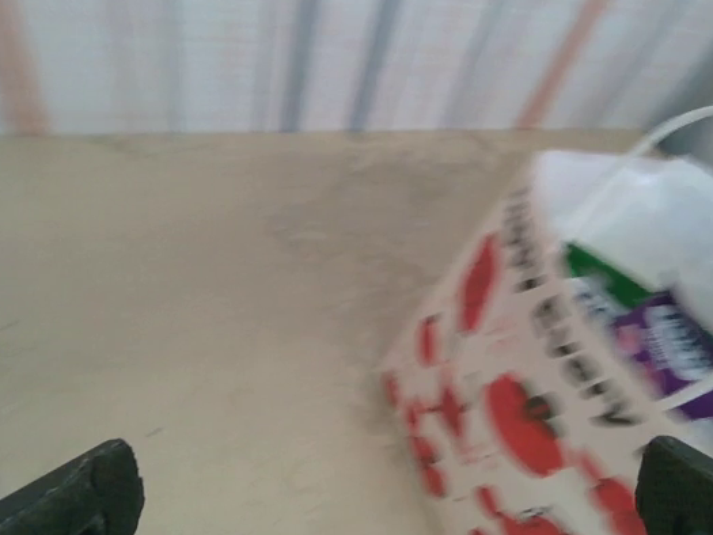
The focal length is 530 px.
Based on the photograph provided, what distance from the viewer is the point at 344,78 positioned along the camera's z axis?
606 mm

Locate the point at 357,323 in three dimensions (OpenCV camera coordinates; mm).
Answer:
(2, 53, 498)

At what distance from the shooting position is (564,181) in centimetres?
28.7

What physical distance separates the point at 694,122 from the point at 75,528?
99.0 cm

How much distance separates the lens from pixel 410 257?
564mm

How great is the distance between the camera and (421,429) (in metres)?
0.380

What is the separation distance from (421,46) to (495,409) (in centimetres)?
45.8

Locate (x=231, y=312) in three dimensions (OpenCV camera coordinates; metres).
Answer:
(-0.110, 0.041, 0.475)

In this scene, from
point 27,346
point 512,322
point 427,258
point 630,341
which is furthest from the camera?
point 427,258

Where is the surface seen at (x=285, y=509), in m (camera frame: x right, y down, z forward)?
(-0.052, 0.178, 0.385)

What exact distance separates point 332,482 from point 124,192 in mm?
341

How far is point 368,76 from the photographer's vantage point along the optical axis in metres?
0.614

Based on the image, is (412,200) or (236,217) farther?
(412,200)

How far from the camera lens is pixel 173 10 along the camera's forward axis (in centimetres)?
49.2

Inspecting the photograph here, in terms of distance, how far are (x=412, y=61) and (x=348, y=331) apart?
332 mm

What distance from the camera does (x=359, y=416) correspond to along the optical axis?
0.442 metres

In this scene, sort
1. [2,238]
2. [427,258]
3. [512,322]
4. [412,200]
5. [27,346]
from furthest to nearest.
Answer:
[412,200]
[427,258]
[2,238]
[27,346]
[512,322]

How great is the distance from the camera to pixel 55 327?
431mm

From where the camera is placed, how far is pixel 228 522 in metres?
0.373

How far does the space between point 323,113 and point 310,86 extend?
44 millimetres

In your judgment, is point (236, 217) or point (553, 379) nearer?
point (553, 379)

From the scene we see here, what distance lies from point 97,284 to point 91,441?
13.9 centimetres

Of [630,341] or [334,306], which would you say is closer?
[630,341]
